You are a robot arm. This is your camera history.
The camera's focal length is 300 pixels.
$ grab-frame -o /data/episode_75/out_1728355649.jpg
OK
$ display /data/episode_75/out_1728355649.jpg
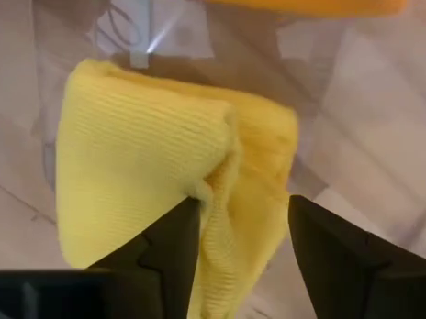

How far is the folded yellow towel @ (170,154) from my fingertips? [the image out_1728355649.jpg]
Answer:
1.3 inches
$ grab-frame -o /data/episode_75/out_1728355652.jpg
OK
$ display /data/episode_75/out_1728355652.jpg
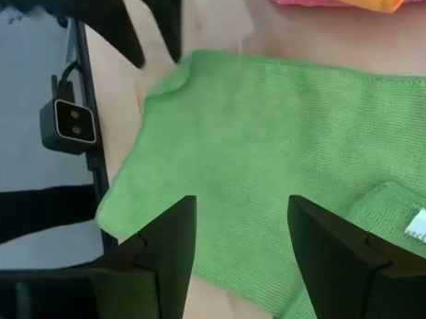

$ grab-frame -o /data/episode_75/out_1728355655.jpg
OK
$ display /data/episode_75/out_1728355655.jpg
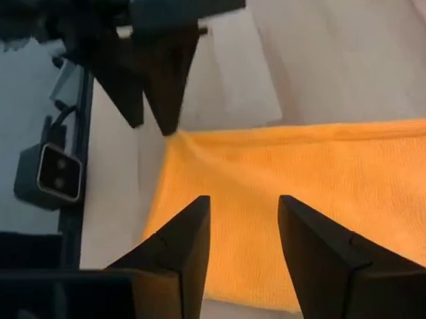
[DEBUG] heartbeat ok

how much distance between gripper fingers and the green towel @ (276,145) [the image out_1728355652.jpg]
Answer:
5.2 inches
